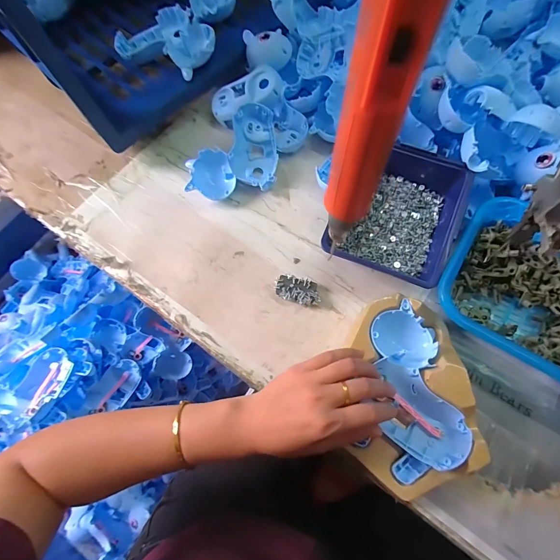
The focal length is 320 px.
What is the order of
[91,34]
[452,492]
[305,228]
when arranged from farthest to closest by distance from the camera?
[91,34], [305,228], [452,492]

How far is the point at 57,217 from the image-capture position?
471 millimetres

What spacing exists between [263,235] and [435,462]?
1.095 feet

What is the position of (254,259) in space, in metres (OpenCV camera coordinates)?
(-0.034, -0.027, 0.433)

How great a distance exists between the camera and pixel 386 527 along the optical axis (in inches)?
18.26

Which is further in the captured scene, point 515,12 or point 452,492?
point 515,12

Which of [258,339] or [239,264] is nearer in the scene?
[258,339]

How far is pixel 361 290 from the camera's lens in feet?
1.34

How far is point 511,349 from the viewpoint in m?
0.34

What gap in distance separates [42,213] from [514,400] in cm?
67.1

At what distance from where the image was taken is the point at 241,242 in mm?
442

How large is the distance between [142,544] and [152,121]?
571 mm

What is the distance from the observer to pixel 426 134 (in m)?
0.42

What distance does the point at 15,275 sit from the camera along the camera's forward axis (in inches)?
33.68

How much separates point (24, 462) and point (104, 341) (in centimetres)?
39.2

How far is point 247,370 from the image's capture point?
0.38 meters

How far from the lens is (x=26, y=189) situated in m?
0.50

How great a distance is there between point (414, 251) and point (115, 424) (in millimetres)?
384

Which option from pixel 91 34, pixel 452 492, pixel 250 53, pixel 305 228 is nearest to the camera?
pixel 452 492

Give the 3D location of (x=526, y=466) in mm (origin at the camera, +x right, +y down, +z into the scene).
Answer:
(267, 202, 321)

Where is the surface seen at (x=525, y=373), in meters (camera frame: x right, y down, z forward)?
(0.292, 0.111, 0.355)

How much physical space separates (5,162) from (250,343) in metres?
0.47
